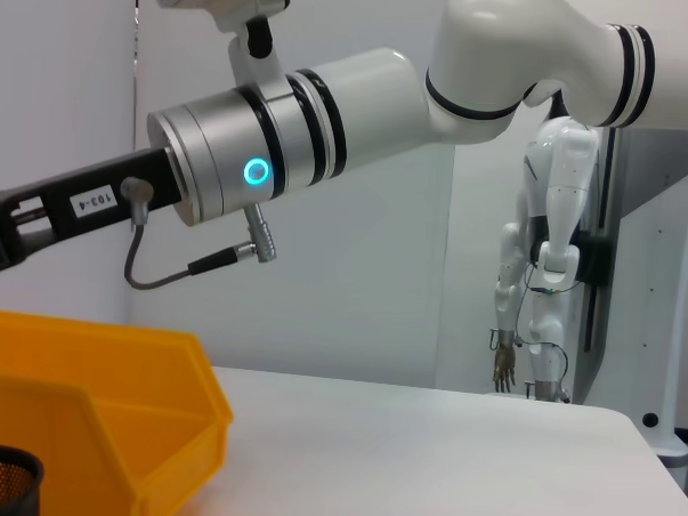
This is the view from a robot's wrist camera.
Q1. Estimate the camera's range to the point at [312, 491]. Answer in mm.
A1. About 548 millimeters

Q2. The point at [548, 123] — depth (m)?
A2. About 1.963 meters

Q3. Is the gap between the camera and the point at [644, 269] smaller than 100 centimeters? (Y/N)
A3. N

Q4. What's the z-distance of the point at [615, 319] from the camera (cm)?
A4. About 195.1 centimeters

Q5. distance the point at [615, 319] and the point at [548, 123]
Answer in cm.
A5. About 57.7 centimeters

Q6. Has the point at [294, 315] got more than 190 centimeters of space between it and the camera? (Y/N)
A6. N

